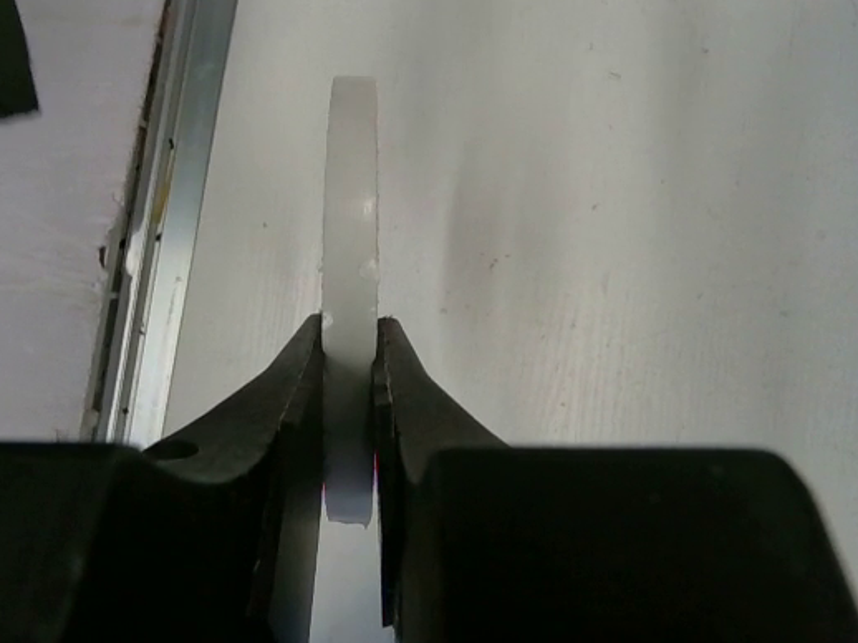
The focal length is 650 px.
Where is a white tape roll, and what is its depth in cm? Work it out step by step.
Location: (351, 183)
Opposite edges: (347, 522), (353, 78)
Apparent size = √((353 − 347)² + (522 − 78)²) = 444 px
True size ≈ 8.4 cm
Depth = focal length × true size / apparent size = 650 × 8.4 / 444 = 12.3 cm
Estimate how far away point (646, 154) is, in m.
0.317
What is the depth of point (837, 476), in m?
0.290
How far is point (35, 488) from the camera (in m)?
0.032
